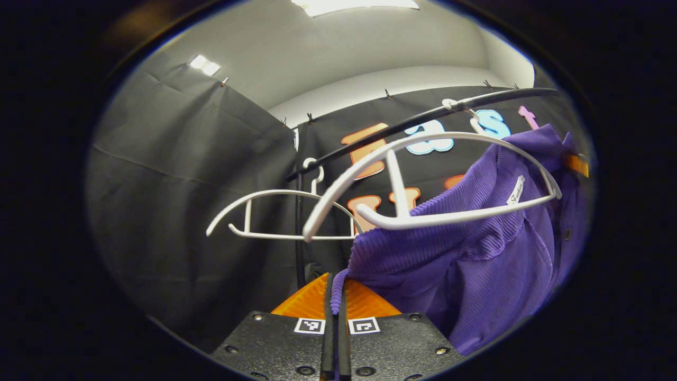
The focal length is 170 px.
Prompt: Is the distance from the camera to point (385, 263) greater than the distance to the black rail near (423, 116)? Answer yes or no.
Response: no

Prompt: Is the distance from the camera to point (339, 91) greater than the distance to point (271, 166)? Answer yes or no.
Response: yes

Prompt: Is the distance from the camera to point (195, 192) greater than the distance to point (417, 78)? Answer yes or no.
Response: no

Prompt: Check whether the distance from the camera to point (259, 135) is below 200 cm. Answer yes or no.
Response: yes

